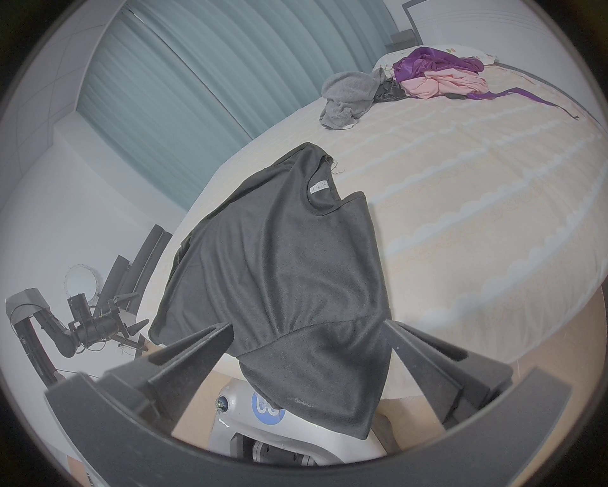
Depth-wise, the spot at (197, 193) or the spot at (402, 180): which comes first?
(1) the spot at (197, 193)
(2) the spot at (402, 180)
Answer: 2
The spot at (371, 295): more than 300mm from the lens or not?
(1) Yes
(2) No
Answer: 2
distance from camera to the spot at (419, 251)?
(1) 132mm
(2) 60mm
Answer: 1
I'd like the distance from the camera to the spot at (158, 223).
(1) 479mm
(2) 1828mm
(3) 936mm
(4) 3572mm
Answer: 2
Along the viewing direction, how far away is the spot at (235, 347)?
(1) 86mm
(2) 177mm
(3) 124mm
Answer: 2
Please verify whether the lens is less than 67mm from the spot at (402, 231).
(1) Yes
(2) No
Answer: 2
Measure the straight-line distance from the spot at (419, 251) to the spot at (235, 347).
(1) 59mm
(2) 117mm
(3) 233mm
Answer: 3
